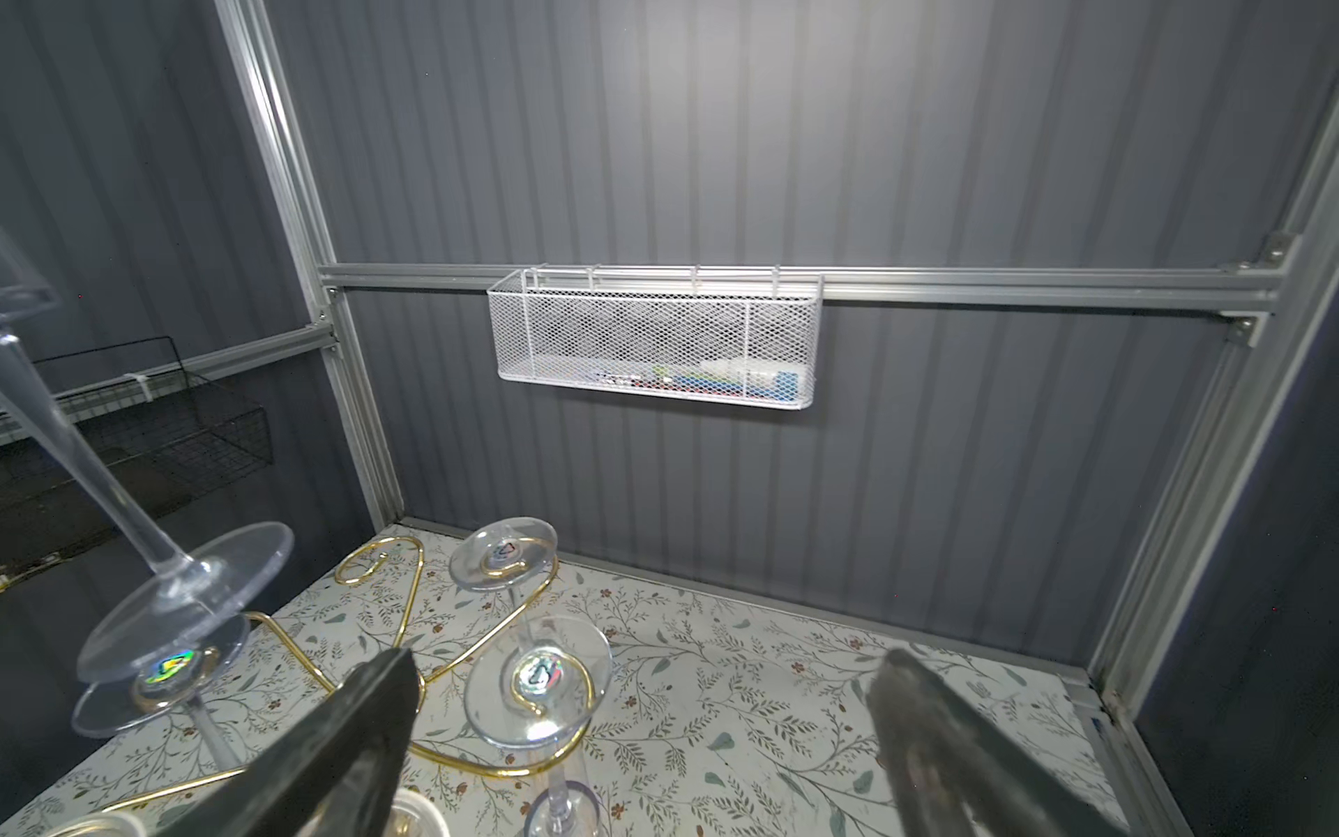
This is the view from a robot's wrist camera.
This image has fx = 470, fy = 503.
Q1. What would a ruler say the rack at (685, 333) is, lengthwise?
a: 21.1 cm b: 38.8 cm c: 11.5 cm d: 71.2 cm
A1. b

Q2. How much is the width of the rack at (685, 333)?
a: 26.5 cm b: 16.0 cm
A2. b

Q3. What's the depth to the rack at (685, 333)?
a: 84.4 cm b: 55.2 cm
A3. b

